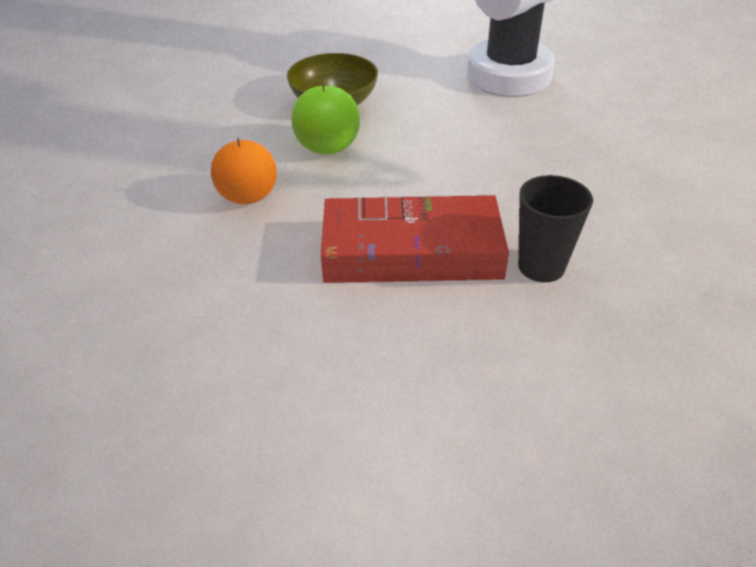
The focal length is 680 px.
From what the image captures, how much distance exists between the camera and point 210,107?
923mm

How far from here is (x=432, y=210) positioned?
27.34 inches

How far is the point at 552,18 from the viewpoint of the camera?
3.665ft

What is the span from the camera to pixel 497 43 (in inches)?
36.02

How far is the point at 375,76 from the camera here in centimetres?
89.4

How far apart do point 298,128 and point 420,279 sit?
257mm

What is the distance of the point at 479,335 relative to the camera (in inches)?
24.43

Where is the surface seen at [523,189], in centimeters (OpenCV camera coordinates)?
(13.4, -8.7, 63.2)

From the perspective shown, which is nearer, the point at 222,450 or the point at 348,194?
the point at 222,450

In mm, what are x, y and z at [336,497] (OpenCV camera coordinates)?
(-30, 159, 506)

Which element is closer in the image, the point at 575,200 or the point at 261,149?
the point at 575,200

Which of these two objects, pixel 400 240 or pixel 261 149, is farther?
pixel 261 149

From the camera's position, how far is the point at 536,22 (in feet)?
2.921

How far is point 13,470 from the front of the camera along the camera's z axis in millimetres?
526

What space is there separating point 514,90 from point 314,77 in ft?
0.901

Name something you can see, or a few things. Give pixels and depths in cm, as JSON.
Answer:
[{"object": "cup", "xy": [550, 232], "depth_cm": 61.6}, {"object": "box", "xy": [413, 239], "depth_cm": 66.2}]

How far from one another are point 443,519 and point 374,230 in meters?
0.291

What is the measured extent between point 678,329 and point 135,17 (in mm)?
983
